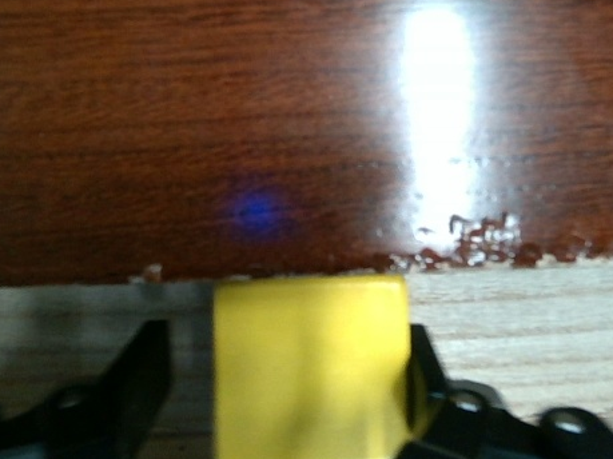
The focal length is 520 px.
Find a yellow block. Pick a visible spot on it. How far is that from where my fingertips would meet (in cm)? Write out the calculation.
Where the fingertips would meet: at (289, 346), depth ≈ 16.4 cm
Yellow block: at (310, 350), depth ≈ 12.8 cm
Ahead = object depth − fingertip depth = 12.8 − 16.4 = -3.6 cm
Right of the fingertips ≈ 0.7 cm
Down from the fingertips ≈ -1.2 cm
Distance = √(ahead² + right² + down²) = √((-3.6)² + 0.7² + (-1.2)²) = 3.9 cm
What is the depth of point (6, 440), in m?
0.106
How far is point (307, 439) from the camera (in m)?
0.128
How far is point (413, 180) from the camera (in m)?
0.093
